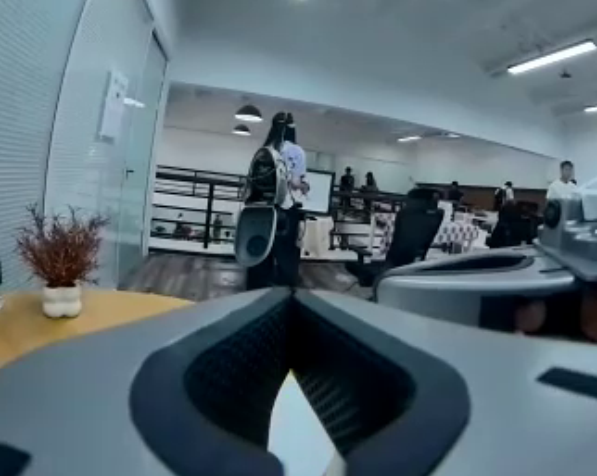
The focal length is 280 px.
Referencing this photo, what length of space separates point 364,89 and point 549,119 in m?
4.943

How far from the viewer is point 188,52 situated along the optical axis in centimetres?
272.3

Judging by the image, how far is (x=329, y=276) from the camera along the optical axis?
3.267 meters

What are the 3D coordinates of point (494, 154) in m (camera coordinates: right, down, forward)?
(4.157, -1.528, 5.064)

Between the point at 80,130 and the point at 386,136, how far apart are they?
183.39 inches

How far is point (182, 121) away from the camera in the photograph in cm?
445.2

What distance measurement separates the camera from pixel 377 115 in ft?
11.818

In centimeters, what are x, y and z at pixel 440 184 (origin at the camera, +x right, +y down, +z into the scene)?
(276.6, -93.4, 507.9)

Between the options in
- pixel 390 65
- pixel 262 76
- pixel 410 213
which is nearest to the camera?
pixel 410 213

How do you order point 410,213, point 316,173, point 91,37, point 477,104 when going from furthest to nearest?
1. point 477,104
2. point 316,173
3. point 410,213
4. point 91,37

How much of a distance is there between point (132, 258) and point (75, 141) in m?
1.721

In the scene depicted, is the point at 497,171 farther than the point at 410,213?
Yes

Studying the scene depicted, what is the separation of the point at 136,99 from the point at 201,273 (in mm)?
1849

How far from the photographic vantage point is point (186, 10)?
8.328ft

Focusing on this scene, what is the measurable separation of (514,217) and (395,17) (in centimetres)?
332.0

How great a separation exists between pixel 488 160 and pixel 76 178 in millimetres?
6554

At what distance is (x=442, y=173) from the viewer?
5027 millimetres

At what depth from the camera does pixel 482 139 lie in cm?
427.0

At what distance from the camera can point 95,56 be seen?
3.559 feet

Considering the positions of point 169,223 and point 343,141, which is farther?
point 343,141

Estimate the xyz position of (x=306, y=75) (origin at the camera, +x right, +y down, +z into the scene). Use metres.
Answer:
(0.122, -2.095, 3.196)

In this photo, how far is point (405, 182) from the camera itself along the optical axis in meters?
4.958
